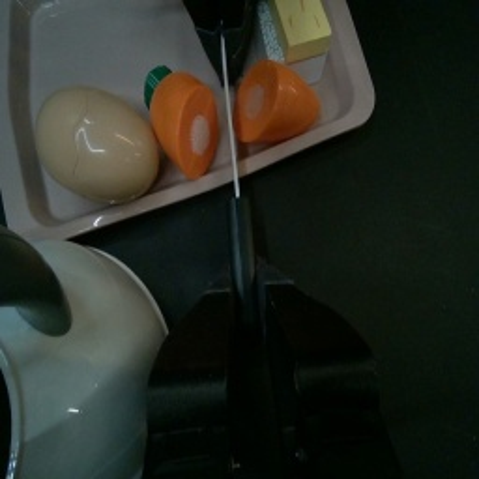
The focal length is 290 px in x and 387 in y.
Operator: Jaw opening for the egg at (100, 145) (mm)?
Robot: about 60 mm
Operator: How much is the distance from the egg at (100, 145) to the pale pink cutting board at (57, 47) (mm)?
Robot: about 98 mm
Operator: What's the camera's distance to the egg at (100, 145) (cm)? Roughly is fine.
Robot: about 15 cm
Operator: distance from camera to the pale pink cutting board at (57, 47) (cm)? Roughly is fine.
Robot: about 20 cm
